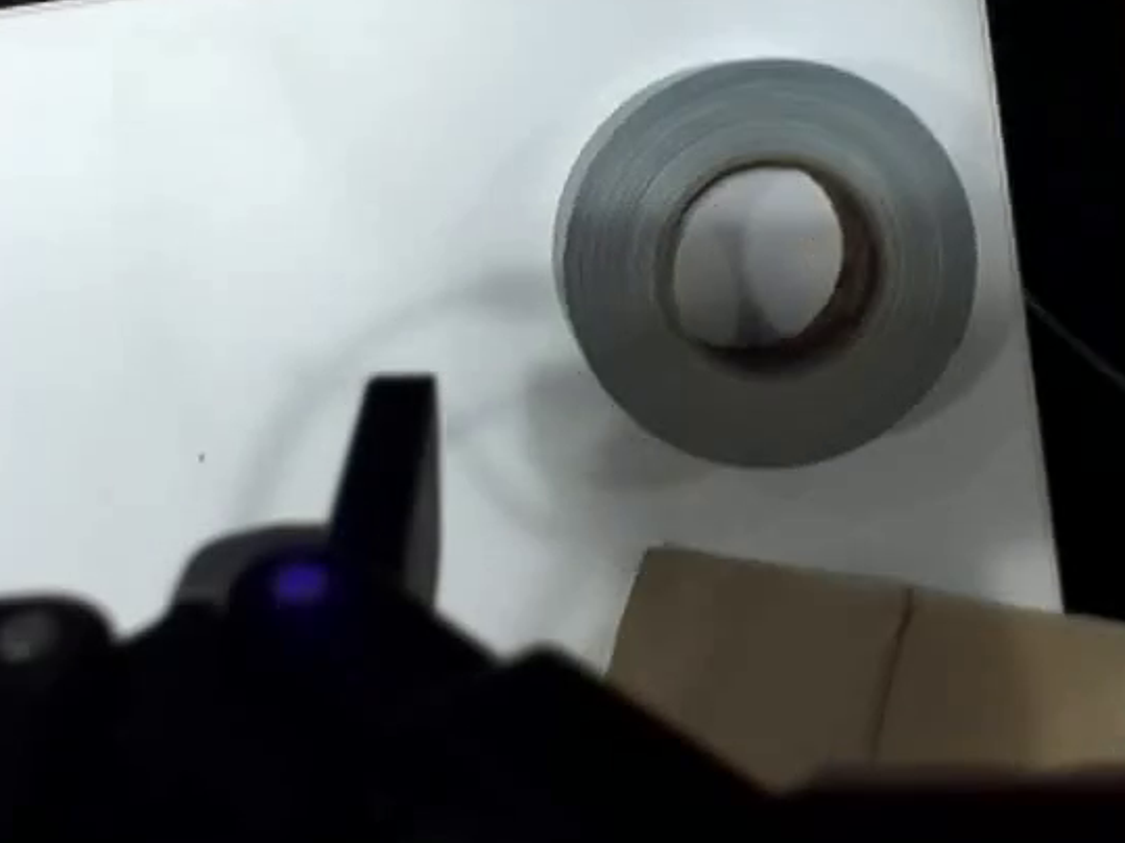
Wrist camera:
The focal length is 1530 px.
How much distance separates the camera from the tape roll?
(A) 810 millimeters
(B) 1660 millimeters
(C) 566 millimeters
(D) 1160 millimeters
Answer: (C) 566 millimeters
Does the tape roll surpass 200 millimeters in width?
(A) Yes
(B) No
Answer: (B) No
